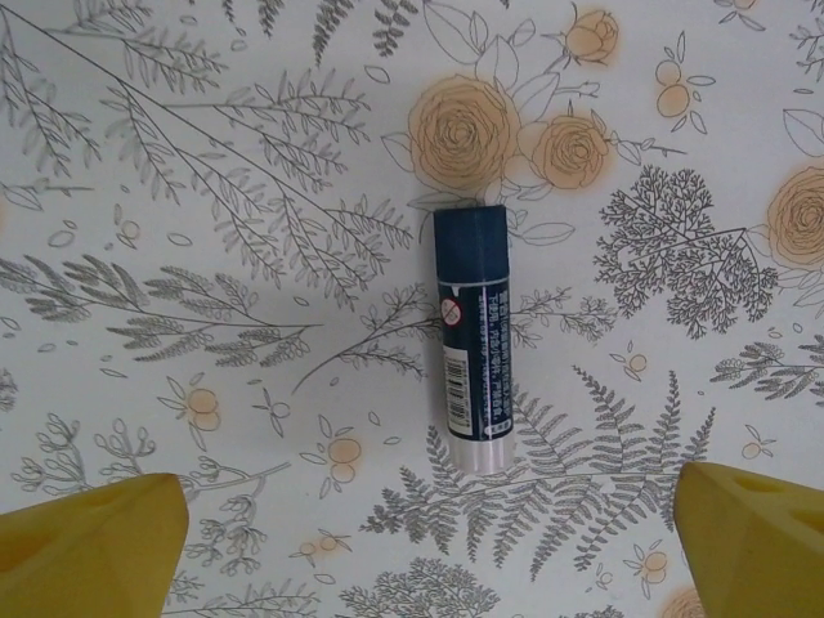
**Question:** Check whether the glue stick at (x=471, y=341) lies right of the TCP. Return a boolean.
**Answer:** True

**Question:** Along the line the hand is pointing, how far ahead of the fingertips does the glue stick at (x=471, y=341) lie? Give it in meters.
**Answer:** 0.080 m

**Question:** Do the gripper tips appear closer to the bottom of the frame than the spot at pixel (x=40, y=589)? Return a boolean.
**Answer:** False

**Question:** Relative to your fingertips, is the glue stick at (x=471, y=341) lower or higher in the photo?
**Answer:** Higher

